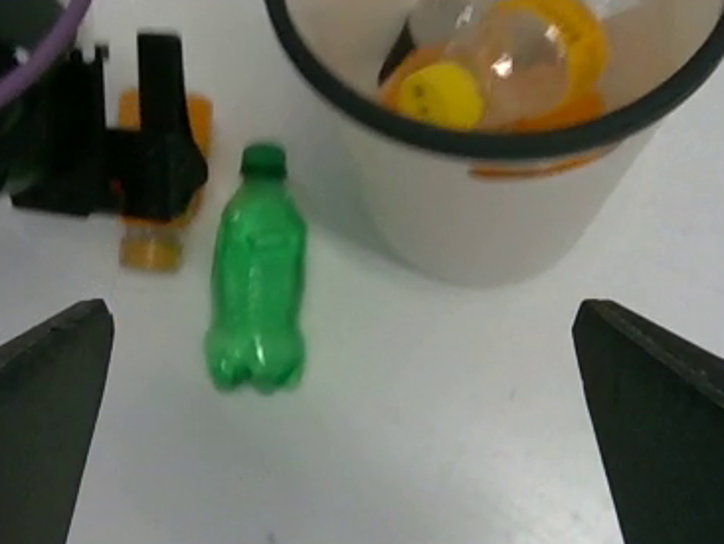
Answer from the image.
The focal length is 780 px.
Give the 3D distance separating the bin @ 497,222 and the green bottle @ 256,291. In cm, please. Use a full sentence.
The bin @ 497,222 and the green bottle @ 256,291 are 17.5 centimeters apart.
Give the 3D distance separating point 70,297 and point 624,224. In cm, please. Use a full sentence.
Point 70,297 and point 624,224 are 37.4 centimeters apart.
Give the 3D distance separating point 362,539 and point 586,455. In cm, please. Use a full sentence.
Point 362,539 and point 586,455 are 14.0 centimeters apart.
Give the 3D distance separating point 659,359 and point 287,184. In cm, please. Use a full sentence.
Point 659,359 and point 287,184 are 44.4 centimeters apart.
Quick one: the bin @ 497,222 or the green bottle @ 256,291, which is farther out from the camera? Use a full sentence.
Between the green bottle @ 256,291 and the bin @ 497,222, the more distant from the lens is the green bottle.
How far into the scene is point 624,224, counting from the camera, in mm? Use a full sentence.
From the lens, point 624,224 is about 508 millimeters away.
